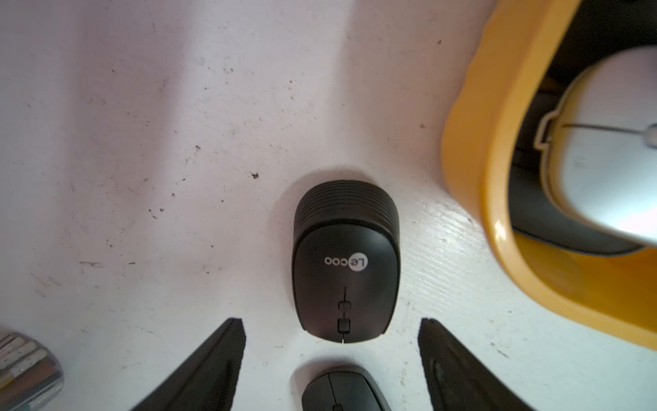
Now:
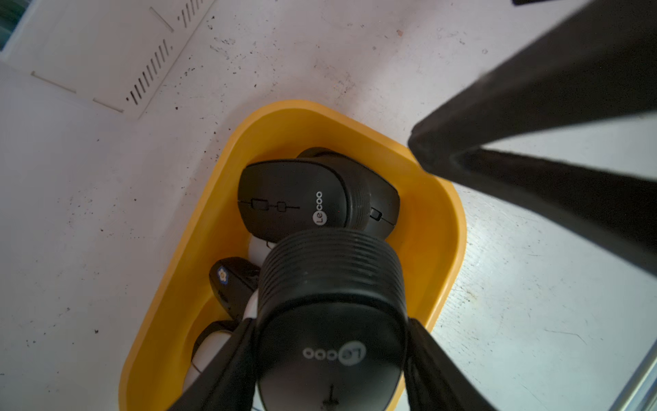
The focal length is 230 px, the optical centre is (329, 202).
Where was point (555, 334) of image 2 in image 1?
out of view
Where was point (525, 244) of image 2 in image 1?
out of view
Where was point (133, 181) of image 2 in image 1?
out of view
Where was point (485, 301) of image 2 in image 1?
out of view
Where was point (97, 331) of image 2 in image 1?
[255, 178]
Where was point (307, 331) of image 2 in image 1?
moved
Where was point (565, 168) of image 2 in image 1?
moved
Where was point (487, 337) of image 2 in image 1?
out of view
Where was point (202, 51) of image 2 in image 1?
out of view
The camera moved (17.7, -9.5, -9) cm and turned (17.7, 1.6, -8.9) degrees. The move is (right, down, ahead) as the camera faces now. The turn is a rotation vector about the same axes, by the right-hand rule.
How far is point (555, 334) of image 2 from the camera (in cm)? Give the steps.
In image 1: out of view, so can't triangulate
Depth ~ 19.9 cm
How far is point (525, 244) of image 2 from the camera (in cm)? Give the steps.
In image 1: out of view, so can't triangulate
Depth ~ 20.1 cm
